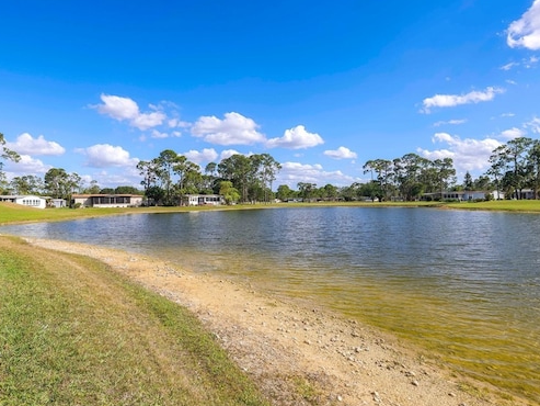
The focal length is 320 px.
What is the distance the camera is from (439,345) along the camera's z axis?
27.8 feet

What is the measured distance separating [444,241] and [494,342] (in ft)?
67.9

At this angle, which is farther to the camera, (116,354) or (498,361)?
(498,361)

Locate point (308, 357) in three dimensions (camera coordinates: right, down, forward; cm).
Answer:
(82, 342, 712)

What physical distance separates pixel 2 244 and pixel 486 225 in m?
47.4

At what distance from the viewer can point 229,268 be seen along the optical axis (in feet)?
57.8

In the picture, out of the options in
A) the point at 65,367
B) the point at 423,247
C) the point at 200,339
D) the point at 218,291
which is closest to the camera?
the point at 65,367

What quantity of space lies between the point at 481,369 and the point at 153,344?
23.2ft

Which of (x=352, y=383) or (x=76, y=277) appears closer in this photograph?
(x=352, y=383)

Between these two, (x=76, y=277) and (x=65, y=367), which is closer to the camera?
(x=65, y=367)

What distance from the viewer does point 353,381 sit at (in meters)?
6.27

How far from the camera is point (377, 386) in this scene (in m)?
6.17

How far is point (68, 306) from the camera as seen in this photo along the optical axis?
7430 millimetres

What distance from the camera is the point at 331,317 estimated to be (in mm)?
10111

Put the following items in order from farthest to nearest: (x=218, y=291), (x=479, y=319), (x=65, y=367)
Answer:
(x=218, y=291) → (x=479, y=319) → (x=65, y=367)

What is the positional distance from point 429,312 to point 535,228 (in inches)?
1292

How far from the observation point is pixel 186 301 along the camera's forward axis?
35.0ft

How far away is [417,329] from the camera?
9.44 meters

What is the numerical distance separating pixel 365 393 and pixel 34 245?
79.9 ft

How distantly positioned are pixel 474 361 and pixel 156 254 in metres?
19.2

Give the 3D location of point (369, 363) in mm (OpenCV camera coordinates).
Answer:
(2143, 3516, 7124)

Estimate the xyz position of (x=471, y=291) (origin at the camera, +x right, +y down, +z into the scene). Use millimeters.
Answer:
(7969, 3545, 13359)

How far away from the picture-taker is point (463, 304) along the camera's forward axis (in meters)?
11.7
